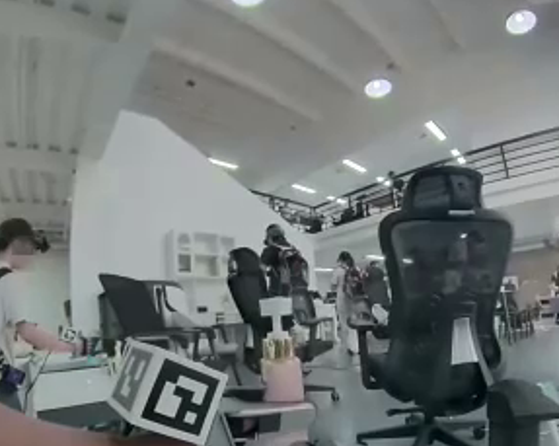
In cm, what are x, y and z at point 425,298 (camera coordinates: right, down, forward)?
(49.4, 24.3, 89.6)

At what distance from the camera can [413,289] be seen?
2.963ft

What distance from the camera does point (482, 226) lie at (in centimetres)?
89.9

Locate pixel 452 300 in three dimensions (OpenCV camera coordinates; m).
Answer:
(0.597, 0.248, 0.884)

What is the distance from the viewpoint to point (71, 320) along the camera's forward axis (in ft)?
8.064

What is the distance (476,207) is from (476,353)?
20.50 inches

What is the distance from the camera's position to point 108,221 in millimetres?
3148

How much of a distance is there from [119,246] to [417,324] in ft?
10.586

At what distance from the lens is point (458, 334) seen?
82.3cm

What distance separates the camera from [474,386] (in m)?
0.753

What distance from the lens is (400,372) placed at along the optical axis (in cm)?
87.5

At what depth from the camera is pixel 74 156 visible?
291.3cm

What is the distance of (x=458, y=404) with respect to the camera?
75.6cm

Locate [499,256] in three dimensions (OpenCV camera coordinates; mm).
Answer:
(779, 84, 883)
